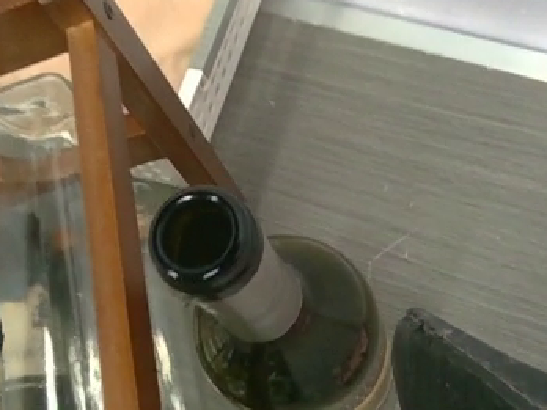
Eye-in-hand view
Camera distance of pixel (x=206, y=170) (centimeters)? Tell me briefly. In camera coordinates, pixel (x=206, y=170) has a depth of 39.2 centimeters.
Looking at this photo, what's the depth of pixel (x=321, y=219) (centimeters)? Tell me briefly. Along the camera's viewing axis, pixel (x=321, y=219) is 47.7 centimeters out.
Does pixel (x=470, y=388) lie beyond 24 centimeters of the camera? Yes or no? no
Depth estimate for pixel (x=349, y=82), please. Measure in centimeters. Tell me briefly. Pixel (x=349, y=82) lies at roughly 51.3 centimeters from the camera.
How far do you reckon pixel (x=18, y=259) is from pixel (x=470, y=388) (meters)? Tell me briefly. A string stretched from pixel (x=18, y=259) to pixel (x=470, y=388) would measure 0.266 meters.
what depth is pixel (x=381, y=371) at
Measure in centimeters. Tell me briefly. Pixel (x=381, y=371) lies at roughly 27.6 centimeters from the camera.
